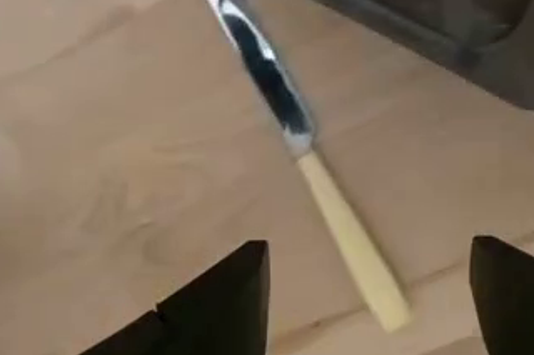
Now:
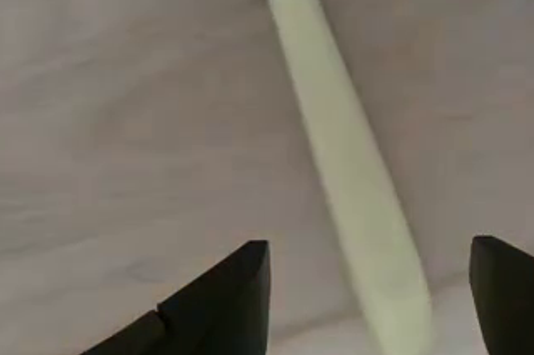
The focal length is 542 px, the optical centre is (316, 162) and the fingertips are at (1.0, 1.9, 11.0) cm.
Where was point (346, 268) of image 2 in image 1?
[353, 281]
